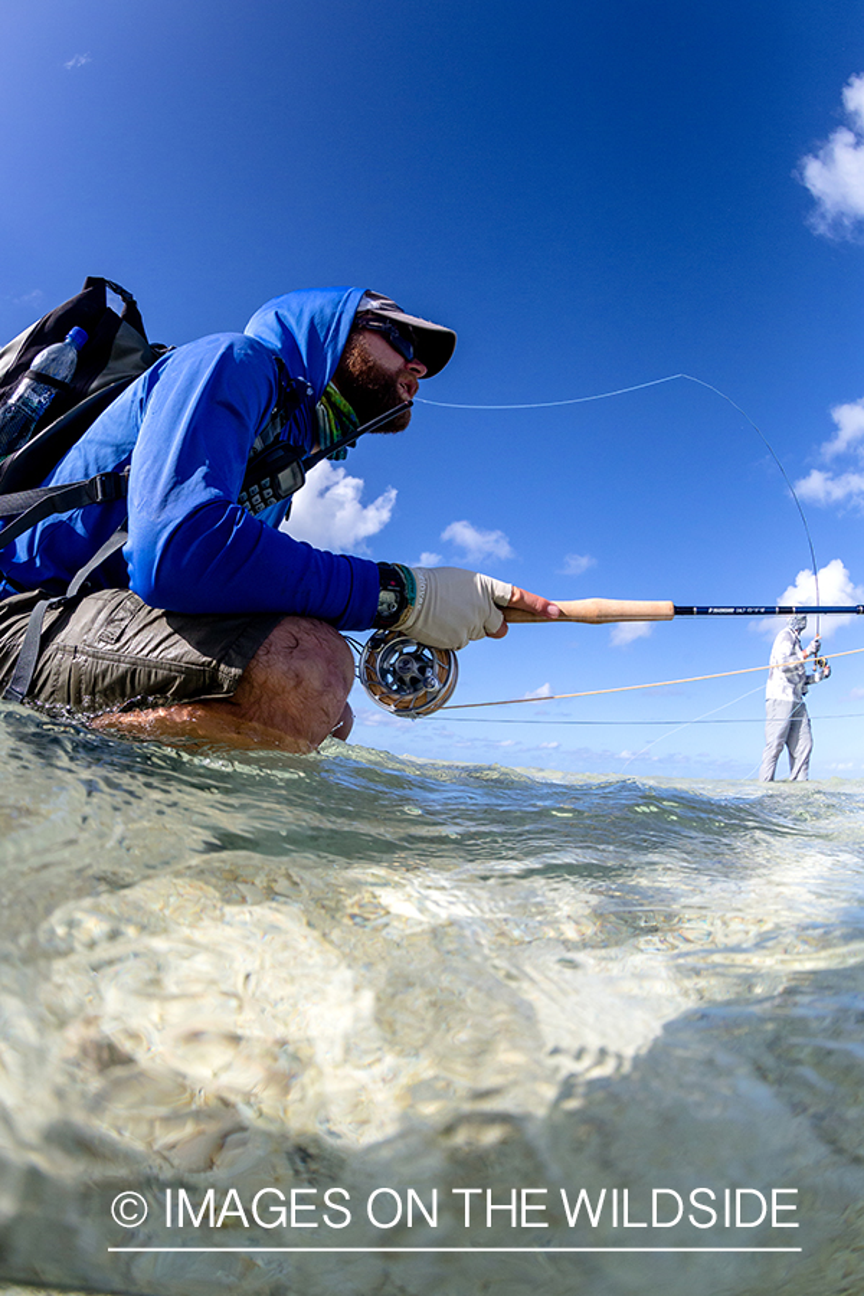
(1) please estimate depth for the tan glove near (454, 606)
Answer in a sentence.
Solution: In camera coordinates, the tan glove near (454, 606) has a depth of 27.4 inches.
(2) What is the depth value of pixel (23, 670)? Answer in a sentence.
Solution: From the viewpoint of this photo, pixel (23, 670) is 24.1 inches away.
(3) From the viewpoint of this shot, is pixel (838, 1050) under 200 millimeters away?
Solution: No.
